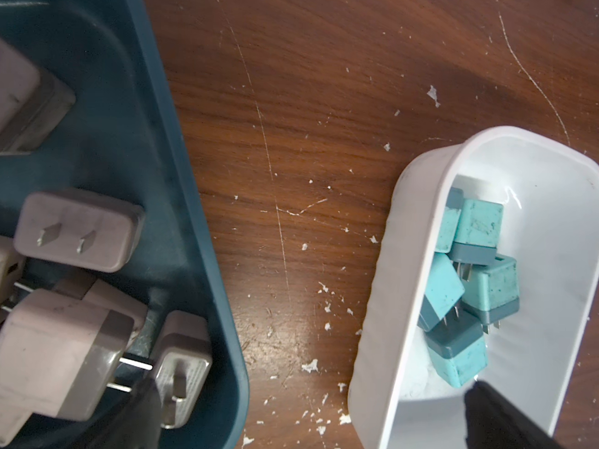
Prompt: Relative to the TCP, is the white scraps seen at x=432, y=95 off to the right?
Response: Yes.

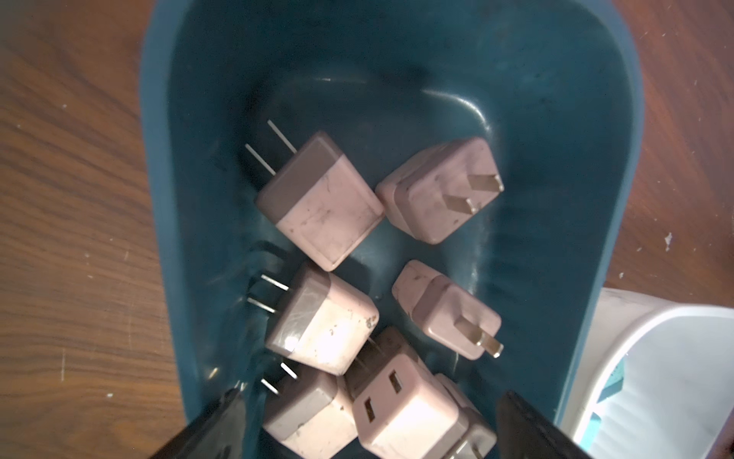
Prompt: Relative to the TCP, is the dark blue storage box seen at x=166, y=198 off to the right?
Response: No.

